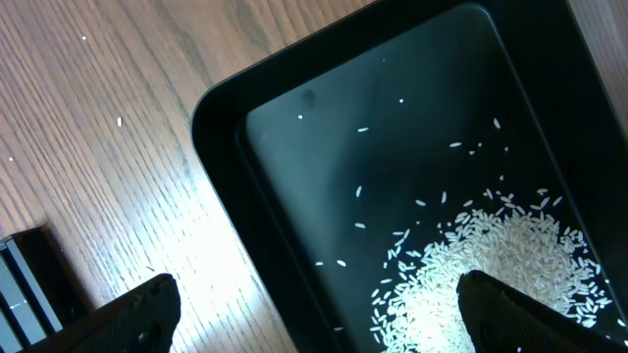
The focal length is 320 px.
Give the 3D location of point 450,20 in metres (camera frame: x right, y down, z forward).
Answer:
(0.077, -0.090, 0.180)

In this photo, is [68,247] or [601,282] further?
[68,247]

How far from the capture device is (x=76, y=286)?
216mm

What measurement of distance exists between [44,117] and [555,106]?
0.308 meters

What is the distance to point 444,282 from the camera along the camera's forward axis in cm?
19.5

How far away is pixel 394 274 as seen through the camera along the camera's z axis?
0.197 metres

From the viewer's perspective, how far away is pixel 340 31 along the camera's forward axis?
0.509ft

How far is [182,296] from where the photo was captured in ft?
0.696

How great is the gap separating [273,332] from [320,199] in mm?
96

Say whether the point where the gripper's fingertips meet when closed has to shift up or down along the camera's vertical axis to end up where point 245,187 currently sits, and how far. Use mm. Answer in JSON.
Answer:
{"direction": "up", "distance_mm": 27}

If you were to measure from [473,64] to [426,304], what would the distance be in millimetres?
147

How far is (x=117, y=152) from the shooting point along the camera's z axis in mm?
204

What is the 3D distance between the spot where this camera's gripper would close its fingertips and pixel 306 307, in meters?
0.113

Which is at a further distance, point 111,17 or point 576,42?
point 111,17

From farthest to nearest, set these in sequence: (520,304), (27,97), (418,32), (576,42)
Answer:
(27,97)
(418,32)
(576,42)
(520,304)

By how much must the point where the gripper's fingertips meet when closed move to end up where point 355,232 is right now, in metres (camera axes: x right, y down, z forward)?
(0.025, 0.001, 0.101)

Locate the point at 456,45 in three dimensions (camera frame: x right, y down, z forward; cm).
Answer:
(8.0, -7.5, 18.1)

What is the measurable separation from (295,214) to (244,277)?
0.056m

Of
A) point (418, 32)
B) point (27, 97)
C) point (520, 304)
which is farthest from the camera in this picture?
point (27, 97)

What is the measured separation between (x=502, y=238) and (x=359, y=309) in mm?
97

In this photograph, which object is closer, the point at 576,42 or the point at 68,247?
the point at 576,42

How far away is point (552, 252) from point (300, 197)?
155 millimetres

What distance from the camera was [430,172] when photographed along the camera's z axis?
0.621 feet

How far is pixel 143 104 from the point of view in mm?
199

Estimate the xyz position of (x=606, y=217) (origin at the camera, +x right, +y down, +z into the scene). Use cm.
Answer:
(15.7, 2.2, 17.1)

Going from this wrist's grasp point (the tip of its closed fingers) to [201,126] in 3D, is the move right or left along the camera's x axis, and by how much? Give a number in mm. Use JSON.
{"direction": "left", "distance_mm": 57}

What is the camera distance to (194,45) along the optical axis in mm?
193
